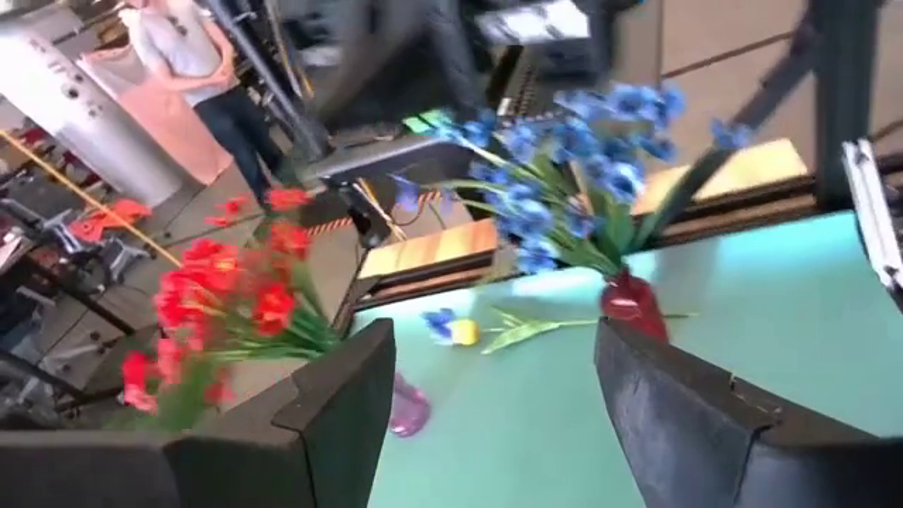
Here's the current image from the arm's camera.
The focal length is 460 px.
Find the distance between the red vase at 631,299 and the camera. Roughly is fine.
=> 0.47 m
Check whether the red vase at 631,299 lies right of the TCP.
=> Yes
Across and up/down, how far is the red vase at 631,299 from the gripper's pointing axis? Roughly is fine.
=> 0.17 m to the right, then 0.14 m down
